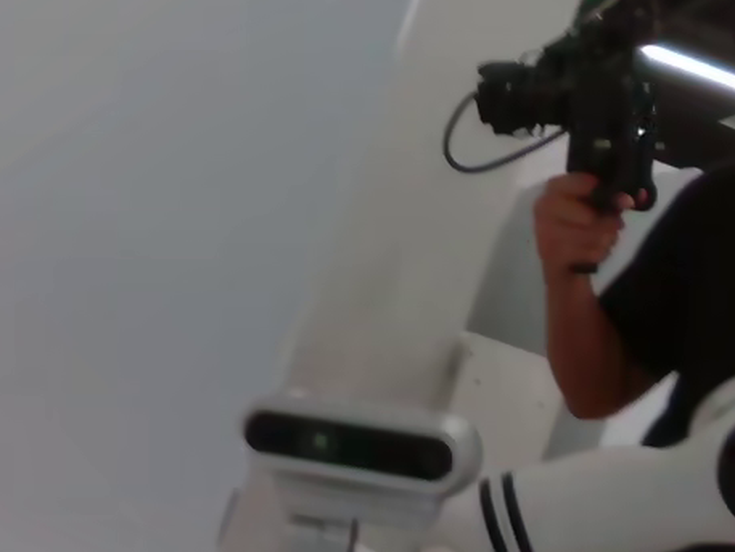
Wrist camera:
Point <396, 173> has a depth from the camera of 154.5 cm.
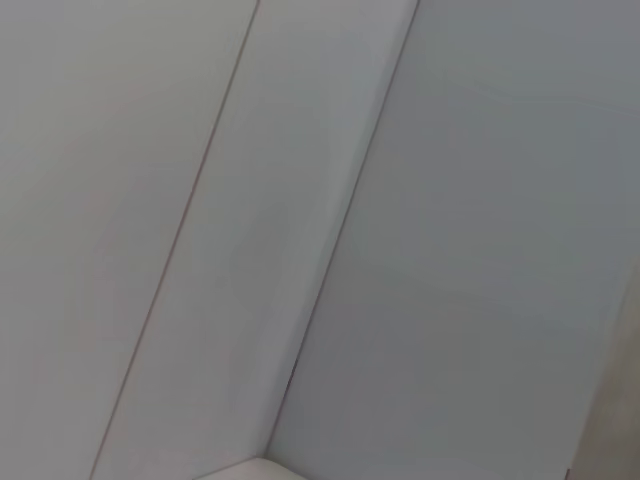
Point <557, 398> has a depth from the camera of 75.2 cm.
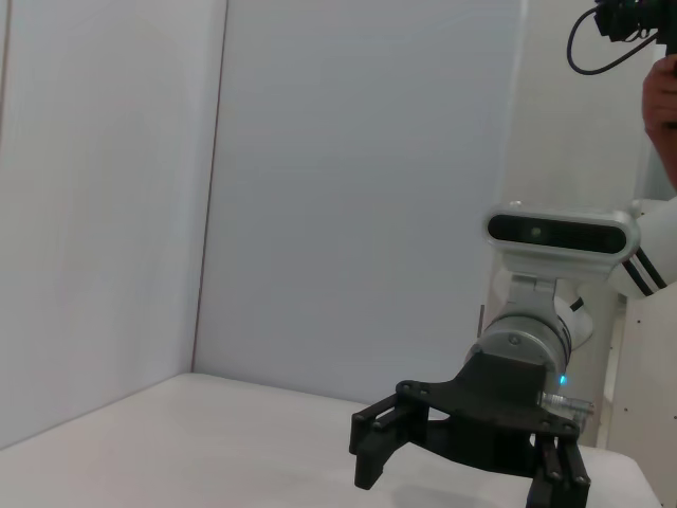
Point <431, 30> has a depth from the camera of 78.6 cm.
